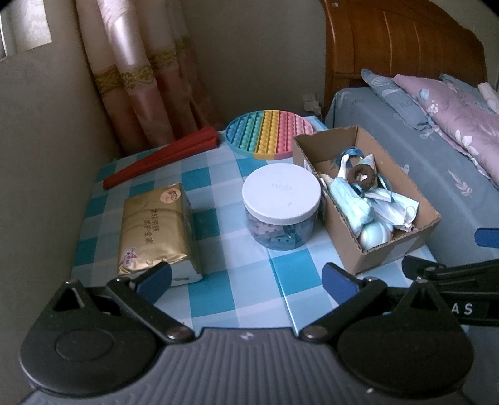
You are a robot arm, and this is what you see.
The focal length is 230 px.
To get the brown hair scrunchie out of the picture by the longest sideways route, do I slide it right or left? Left.
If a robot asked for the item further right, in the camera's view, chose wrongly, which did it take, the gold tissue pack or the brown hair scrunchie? The gold tissue pack.
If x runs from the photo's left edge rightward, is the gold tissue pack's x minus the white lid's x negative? Yes.
